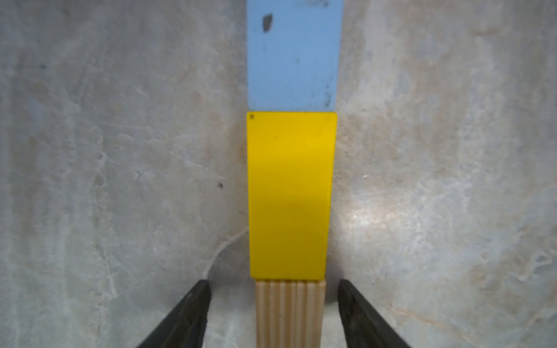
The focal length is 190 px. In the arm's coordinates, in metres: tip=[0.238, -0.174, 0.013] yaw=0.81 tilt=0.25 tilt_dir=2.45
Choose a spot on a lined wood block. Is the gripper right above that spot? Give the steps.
Lined wood block: pixel (289, 302)
Going straight down, the gripper lands at: (274, 287)
Gap right in the picture ≈ 0.006 m
Gap up in the picture ≈ 0.006 m (measured in the arm's xy plane; from this camera angle, the point appears below the landing spot)
Picture right, in the arm's axes = (cos(yaw), sin(yaw)) = (cos(0.81), sin(0.81)) = (0.689, 0.724)
Picture up, in the arm's axes = (-sin(yaw), cos(yaw)) = (-0.724, 0.689)
Move = gap right × picture right + gap up × picture up = 0.006 × (0.689, 0.724) + 0.006 × (-0.724, 0.689) = (0.000, 0.008) m
Target = tip + move = (0.238, -0.174) + (0.000, 0.008) = (0.238, -0.166) m
Distance to move = √(0.000² + 0.008²) = 0.008 m
Lined up (within 0.02 m)? 0.008 < 0.02, so yes
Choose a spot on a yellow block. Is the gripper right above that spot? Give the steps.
Yellow block: pixel (291, 139)
Going straight down, the gripper lands at: (274, 287)
Gap right in the picture ≈ 0.006 m
Gap up in the picture ≈ 0.068 m
Picture right, in the arm's axes = (cos(yaw), sin(yaw)) = (cos(0.81), sin(0.81)) = (0.689, 0.724)
Picture up, in the arm's axes = (-sin(yaw), cos(yaw)) = (-0.724, 0.689)
Move = gap right × picture right + gap up × picture up = 0.006 × (0.689, 0.724) + 0.068 × (-0.724, 0.689) = (-0.045, 0.051) m
Target = tip + move = (0.238, -0.174) + (-0.045, 0.051) = (0.193, -0.123) m
Distance to move = √((-0.045)² + 0.051²) = 0.068 m
Lined up (within 0.02 m)? 0.068 ≥ 0.02, so no
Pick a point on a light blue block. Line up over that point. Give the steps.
Light blue block: pixel (292, 53)
Going straight down, the gripper lands at: (274, 287)
Gap right in the picture ≈ 0.007 m
Gap up in the picture ≈ 0.092 m
Picture right, in the arm's axes = (cos(yaw), sin(yaw)) = (cos(0.81), sin(0.81)) = (0.689, 0.724)
Picture up, in the arm's axes = (-sin(yaw), cos(yaw)) = (-0.724, 0.689)
Move = gap right × picture right + gap up × picture up = 0.007 × (0.689, 0.724) + 0.092 × (-0.724, 0.689) = (-0.062, 0.068) m
Target = tip + move = (0.238, -0.174) + (-0.062, 0.068) = (0.176, -0.106) m
Distance to move = √((-0.062)² + 0.068²) = 0.092 m
Lined up already (within 0.02 m)? 0.092 ≥ 0.02, so no
